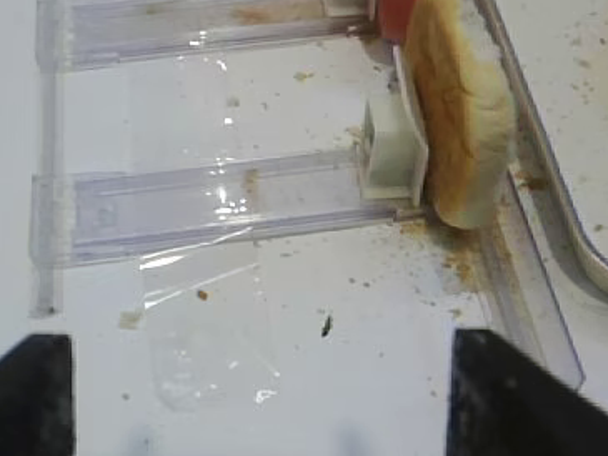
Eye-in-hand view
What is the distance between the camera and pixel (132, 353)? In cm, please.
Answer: 29 cm
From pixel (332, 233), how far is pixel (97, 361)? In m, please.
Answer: 0.10 m
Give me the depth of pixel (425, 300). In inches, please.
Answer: 12 in
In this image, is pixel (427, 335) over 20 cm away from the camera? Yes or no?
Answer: Yes
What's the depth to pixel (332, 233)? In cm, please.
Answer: 32 cm
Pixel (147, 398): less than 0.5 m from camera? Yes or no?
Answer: Yes
